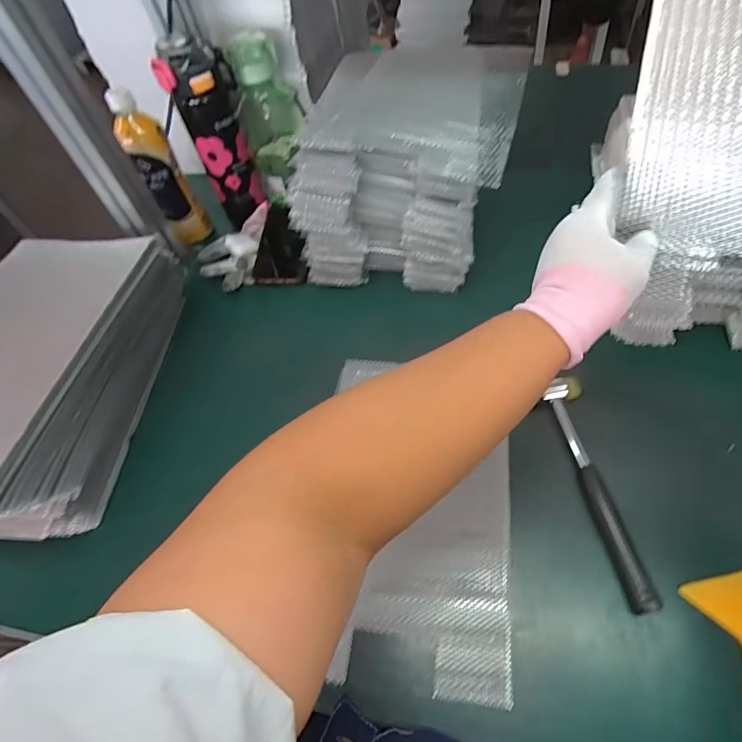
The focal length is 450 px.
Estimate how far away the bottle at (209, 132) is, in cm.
64.7
